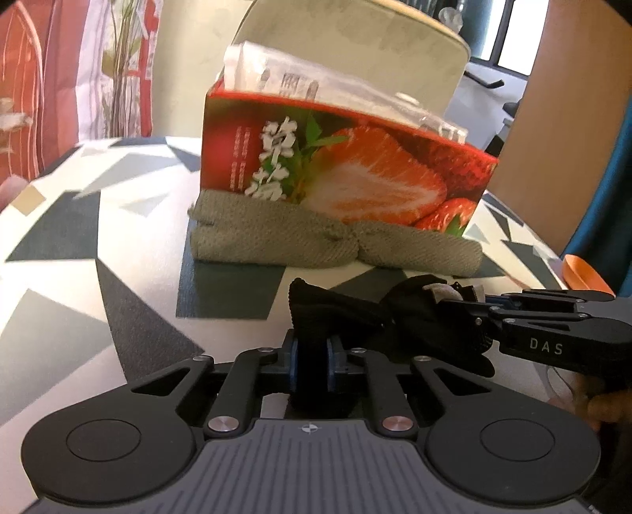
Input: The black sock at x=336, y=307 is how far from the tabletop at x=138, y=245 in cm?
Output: 18.6
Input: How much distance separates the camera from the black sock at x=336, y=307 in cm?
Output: 15.4
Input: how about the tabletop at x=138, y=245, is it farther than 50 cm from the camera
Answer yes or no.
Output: No
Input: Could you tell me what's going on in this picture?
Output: A black gripper holds dark fabric over a table with a geometric pattern, where a rolled grey-green cloth lies in front of a red box with strawberries pictured on it, and another gripper marked DAS reaches in from the right.
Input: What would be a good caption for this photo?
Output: Two black grippers handling dark fabric at a patterned table.
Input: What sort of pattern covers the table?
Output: It has angular geometric shapes in greys and dark tones on a white background.
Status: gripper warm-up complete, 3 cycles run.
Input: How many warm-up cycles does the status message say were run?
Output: The status message says 3 cycles were run.
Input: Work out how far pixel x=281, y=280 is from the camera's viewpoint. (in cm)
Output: 23.9
